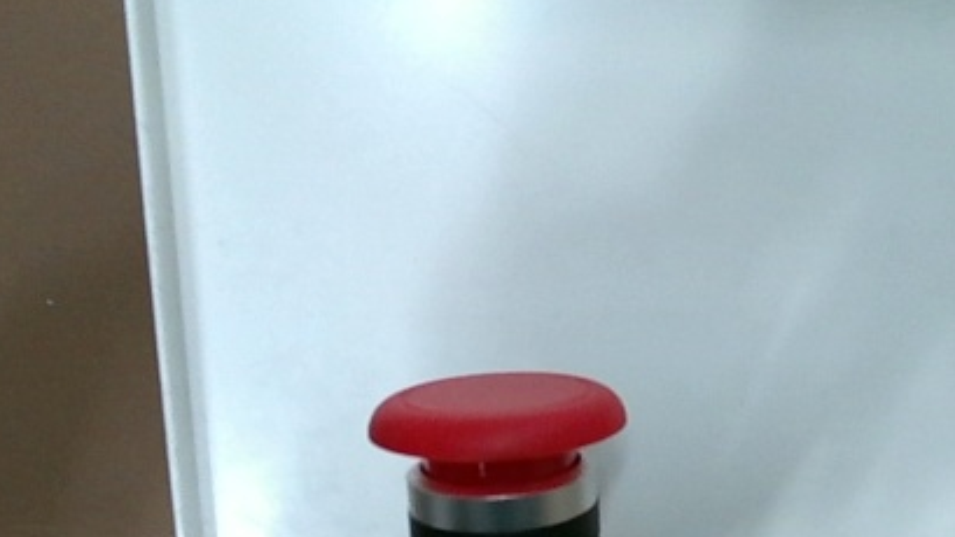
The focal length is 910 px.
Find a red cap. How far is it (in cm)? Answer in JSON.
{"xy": [486, 433], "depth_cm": 13.6}
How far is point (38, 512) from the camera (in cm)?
34.5
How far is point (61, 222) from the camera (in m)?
0.326
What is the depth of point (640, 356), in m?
0.280
